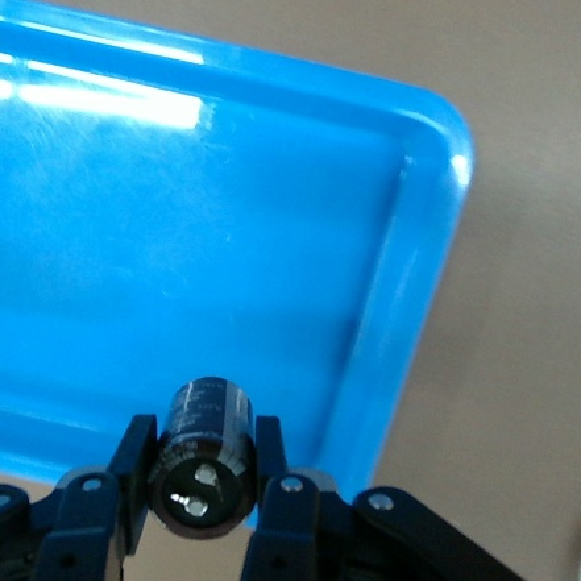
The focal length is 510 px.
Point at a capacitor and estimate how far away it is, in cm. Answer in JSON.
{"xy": [203, 472], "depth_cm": 13.0}
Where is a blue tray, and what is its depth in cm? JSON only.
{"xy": [83, 212], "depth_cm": 29.4}
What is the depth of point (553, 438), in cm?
32.0
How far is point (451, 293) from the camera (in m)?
0.299
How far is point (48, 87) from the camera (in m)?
0.276
